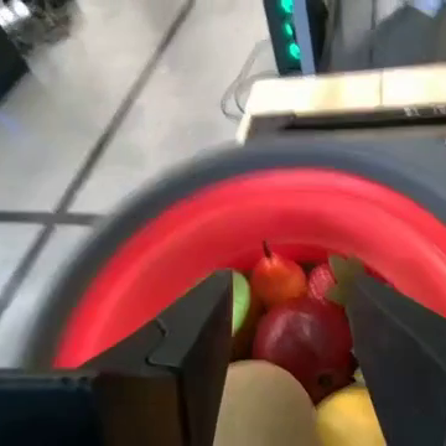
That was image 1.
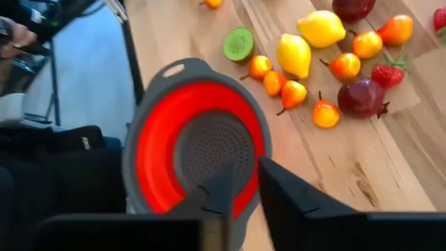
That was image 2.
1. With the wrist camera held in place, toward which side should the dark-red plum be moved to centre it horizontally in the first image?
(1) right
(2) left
2
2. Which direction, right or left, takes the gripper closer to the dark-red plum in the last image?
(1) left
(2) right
2
